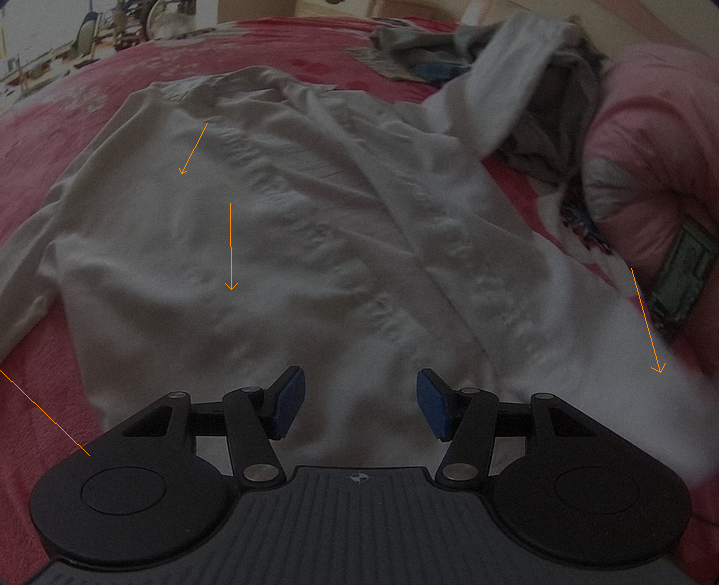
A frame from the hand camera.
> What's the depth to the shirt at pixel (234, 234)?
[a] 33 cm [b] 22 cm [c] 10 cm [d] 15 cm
b
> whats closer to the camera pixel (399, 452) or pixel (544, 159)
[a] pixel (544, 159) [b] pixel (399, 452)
b
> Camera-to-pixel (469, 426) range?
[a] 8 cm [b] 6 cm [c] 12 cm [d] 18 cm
a
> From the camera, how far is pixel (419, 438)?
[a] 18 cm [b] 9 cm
a
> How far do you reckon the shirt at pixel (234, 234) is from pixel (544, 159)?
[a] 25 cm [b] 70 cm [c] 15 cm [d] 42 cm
d
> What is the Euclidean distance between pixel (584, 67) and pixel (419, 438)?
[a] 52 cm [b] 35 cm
a
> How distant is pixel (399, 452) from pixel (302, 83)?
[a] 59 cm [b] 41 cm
b
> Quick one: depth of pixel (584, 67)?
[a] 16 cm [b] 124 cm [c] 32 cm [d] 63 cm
c
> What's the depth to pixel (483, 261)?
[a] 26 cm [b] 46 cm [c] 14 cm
a
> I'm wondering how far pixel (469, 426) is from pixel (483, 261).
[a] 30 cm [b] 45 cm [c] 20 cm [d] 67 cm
c
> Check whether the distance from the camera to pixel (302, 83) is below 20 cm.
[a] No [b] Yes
a
